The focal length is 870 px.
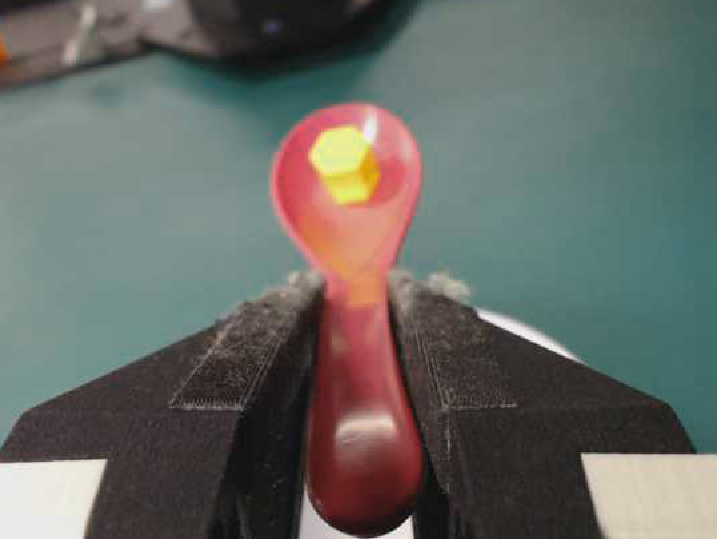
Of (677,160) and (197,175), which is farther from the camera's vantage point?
(197,175)

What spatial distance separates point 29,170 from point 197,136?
0.366 feet

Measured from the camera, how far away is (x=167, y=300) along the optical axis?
448mm

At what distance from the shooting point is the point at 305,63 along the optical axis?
58.3cm

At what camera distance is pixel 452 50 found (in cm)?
56.2

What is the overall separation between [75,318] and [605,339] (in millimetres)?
267

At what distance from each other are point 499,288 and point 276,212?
13.8 centimetres

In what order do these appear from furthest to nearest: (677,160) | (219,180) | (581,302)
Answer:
(219,180) → (677,160) → (581,302)

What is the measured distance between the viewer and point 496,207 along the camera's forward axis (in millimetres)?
449

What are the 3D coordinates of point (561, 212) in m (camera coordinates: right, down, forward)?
(0.103, -0.029, 0.437)

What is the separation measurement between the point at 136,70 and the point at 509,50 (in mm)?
263

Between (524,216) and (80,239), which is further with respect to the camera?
(80,239)

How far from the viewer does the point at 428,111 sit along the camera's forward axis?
51.9 centimetres

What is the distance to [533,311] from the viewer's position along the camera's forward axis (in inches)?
15.57

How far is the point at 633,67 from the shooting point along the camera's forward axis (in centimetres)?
51.1

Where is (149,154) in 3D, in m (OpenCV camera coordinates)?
(-0.131, -0.072, 0.544)

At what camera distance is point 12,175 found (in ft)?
1.83

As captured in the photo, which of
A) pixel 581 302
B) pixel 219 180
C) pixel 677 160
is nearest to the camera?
pixel 581 302

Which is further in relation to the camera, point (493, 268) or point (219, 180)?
point (219, 180)

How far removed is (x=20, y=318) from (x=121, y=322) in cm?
6.1

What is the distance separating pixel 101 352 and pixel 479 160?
0.734 ft

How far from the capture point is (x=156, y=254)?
0.48 meters

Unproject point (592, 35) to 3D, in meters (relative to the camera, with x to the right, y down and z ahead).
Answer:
(0.147, -0.147, 0.543)
